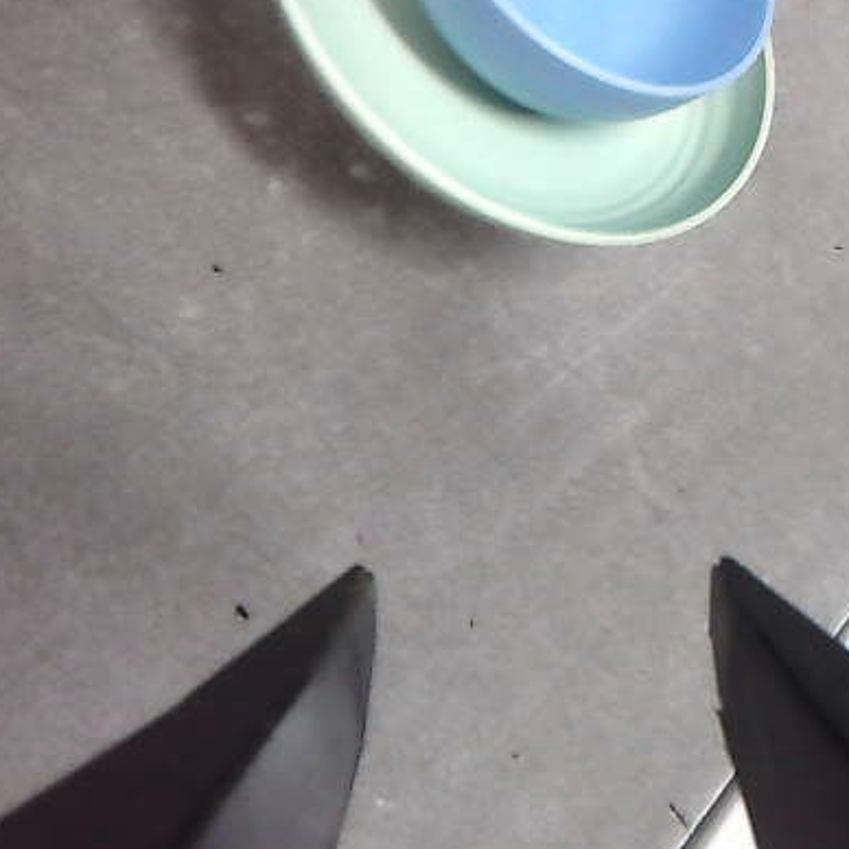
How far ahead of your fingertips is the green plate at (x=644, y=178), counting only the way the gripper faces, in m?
0.316
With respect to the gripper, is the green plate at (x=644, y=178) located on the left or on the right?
right
